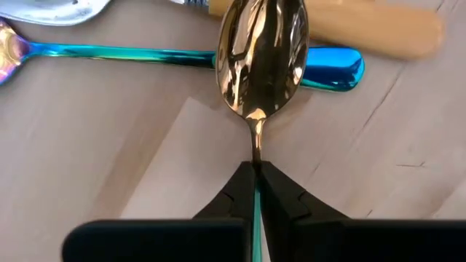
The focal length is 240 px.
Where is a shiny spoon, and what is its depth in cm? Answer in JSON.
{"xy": [261, 59], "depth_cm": 9.0}
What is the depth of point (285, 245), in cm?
6.6
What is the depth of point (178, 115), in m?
0.105
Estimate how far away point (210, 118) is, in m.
0.106
